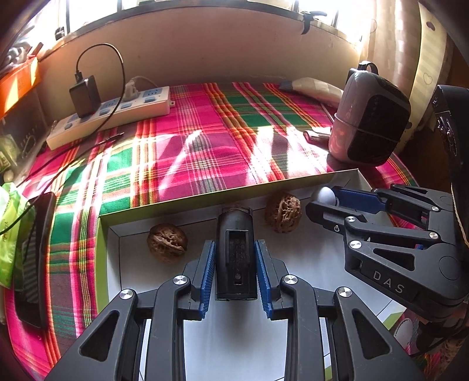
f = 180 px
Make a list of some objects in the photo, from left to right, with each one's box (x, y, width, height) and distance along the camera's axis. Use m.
1. green cardboard box: [95, 169, 310, 212]; 0.139 m
2. brown walnut: [147, 223, 41, 40]; 0.111 m
3. brown walnut: [265, 191, 37, 42]; 0.131 m
4. gray portable speaker: [329, 69, 82, 97]; 0.144 m

